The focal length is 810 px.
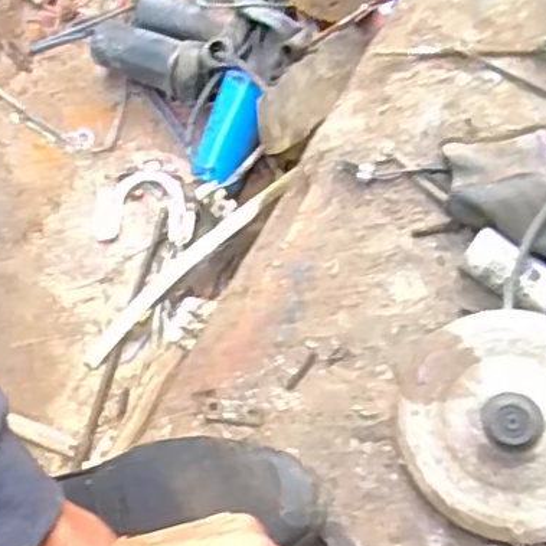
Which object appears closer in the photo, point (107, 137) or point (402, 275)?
point (402, 275)

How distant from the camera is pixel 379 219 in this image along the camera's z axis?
62.9cm

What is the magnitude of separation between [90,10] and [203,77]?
0.650 ft

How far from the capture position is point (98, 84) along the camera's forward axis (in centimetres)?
84.1

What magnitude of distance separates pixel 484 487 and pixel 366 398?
0.318 ft

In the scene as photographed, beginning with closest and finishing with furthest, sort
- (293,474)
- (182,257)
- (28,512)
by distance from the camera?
(28,512), (293,474), (182,257)

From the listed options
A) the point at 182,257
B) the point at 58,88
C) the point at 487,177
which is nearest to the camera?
the point at 487,177

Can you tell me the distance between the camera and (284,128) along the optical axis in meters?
0.71

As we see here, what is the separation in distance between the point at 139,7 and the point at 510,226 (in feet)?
1.51

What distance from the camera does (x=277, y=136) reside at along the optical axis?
27.80 inches

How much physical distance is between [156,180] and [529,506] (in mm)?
456

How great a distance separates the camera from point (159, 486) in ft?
1.70

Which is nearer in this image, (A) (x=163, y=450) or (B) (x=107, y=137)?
(A) (x=163, y=450)

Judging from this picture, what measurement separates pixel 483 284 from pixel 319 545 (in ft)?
0.71

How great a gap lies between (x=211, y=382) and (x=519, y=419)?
0.22m

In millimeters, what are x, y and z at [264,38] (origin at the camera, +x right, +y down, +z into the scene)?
(-9, -223, 762)

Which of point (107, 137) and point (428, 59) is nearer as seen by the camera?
point (428, 59)

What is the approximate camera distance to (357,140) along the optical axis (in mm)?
651

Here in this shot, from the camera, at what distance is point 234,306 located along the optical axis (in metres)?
0.65

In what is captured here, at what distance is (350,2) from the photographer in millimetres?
786

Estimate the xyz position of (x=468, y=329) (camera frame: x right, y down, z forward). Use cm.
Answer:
(13.2, 3.8, 56.5)

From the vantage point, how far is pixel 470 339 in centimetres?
56.3

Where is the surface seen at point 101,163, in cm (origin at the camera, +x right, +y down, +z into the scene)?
(-17.6, -11.2, 81.2)
